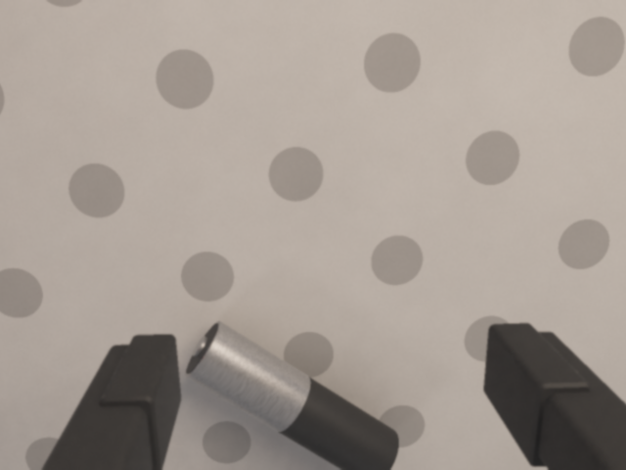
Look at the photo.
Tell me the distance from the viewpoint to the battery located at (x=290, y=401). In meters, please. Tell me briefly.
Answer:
The estimated depth of the battery located at (x=290, y=401) from the camera is 0.16 m.
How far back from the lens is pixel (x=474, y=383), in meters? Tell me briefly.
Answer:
The camera is separated from pixel (x=474, y=383) by 0.18 m.
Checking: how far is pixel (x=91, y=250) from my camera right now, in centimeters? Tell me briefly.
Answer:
From the viewpoint of this photo, pixel (x=91, y=250) is 16 cm away.
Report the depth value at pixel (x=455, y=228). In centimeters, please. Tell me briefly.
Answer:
The z-distance from the camera to pixel (x=455, y=228) is 17 cm.
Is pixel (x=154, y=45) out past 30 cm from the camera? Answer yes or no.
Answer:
No
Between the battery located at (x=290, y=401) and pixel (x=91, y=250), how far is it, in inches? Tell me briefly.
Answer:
The 3D distance between pixel (x=91, y=250) and the battery located at (x=290, y=401) comes to 3 in.
